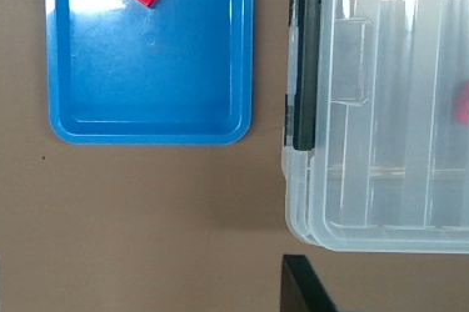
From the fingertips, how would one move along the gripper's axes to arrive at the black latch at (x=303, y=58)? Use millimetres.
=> 142 millimeters right, 76 millimeters up, 322 millimeters forward.
